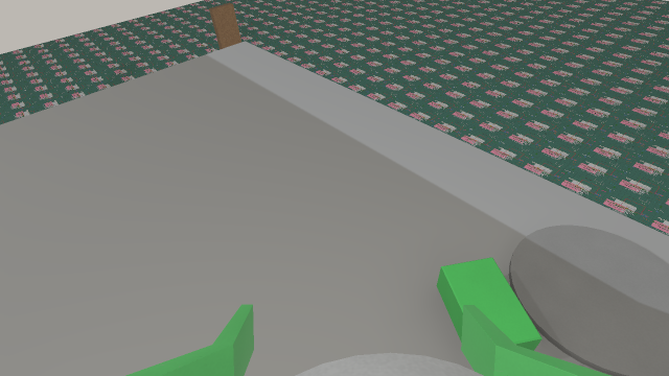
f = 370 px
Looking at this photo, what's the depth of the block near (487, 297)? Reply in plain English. About 0.179 m from the camera.
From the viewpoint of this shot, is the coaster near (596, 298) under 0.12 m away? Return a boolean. false
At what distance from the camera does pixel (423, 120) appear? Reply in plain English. Depth: 2.016 m.
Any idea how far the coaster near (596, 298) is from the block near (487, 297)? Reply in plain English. Estimated: 0.064 m.
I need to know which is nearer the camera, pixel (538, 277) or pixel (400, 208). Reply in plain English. Pixel (538, 277) is nearer the lens.
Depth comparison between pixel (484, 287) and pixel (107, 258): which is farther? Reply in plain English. The farther one is pixel (107, 258).
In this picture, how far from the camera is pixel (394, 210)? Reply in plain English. Depth: 0.254 m.
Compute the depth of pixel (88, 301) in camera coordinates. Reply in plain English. Roughly 0.214 m.
